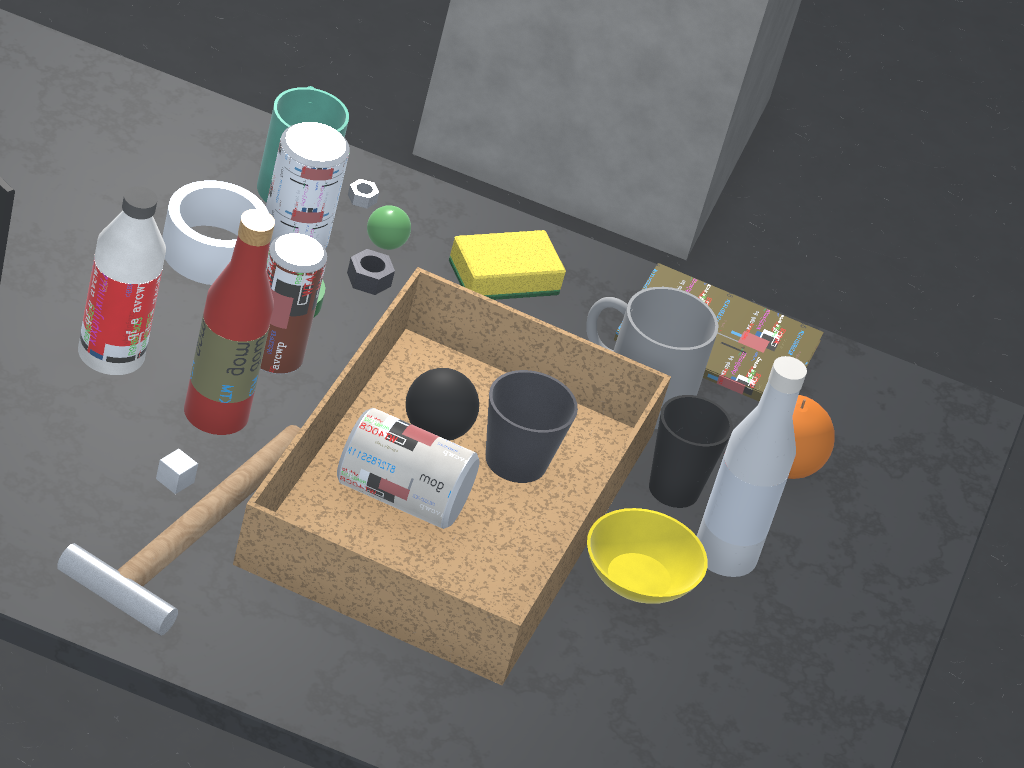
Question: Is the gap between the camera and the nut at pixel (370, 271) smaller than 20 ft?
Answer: yes

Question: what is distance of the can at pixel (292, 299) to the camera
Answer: approximately 11.3 ft

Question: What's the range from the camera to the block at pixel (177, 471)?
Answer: approximately 11.0 ft

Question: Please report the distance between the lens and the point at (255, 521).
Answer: approximately 10.8 ft

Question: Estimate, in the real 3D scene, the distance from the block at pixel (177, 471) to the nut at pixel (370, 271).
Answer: approximately 1.3 ft

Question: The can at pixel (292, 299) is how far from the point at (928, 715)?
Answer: approximately 3.9 ft

